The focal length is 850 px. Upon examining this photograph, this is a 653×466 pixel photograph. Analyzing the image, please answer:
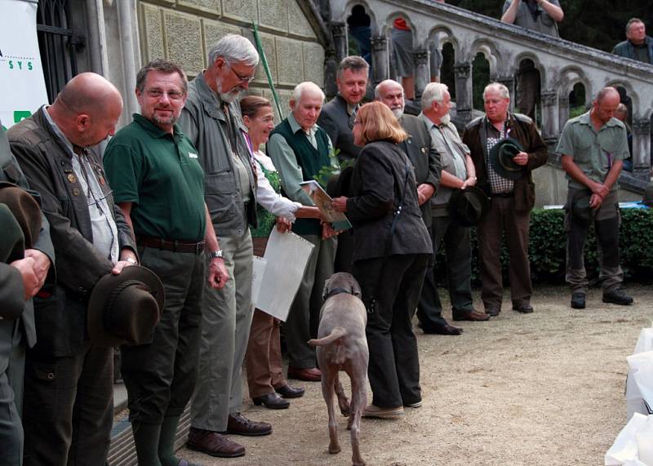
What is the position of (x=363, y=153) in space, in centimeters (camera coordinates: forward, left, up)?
(512, -22, 48)

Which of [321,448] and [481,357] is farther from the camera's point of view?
[481,357]

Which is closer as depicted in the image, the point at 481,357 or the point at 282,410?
the point at 282,410

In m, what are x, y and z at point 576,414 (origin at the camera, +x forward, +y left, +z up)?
(5.23, -1.54, -1.11)

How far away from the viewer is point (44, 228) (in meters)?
3.05

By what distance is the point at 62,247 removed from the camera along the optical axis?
3188 millimetres

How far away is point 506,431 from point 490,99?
4037 mm

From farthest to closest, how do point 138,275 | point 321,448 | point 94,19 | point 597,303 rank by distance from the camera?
point 597,303 > point 94,19 > point 321,448 > point 138,275

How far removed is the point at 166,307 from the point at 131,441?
1.16 meters

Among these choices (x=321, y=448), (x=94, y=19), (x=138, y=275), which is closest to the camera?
(x=138, y=275)

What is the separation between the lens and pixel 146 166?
3934 mm

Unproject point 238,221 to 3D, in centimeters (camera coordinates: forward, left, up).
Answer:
(476, 49, 6)

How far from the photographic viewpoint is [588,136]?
335 inches

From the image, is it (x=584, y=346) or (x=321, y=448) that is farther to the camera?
(x=584, y=346)

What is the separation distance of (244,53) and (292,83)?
4.86 meters

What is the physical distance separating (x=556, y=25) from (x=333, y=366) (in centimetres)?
768

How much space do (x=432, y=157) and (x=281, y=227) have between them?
2.21 meters

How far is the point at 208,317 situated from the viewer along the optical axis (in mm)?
4578

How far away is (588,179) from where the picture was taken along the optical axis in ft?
27.8

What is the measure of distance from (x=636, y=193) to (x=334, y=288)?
20.7ft

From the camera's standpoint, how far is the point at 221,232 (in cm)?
466

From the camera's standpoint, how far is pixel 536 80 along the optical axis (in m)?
11.1

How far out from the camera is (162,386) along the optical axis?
3.97 meters
